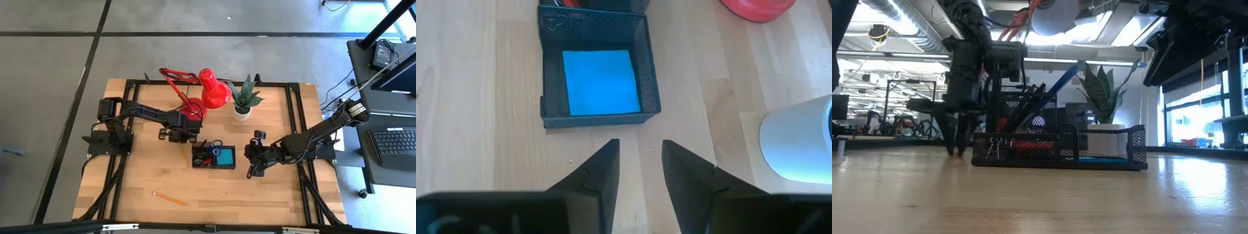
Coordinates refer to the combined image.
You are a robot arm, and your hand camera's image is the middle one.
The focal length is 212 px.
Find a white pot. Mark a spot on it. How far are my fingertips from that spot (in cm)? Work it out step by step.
Where the fingertips would meet: at (644, 153), depth ≈ 10.9 cm
White pot: at (800, 146), depth ≈ 22.4 cm
Forward = object depth − fingertip depth = 22.4 − 10.9 = 11.5 cm
Right of the fingertips ≈ 17.9 cm
Down from the fingertips ≈ 1.3 cm
Total distance = √(forward² + right² + down²) = √(11.5² + 17.9² + 1.3²) = 21.3 cm
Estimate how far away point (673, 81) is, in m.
0.264
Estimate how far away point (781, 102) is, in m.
0.297
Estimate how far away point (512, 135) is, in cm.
20.8
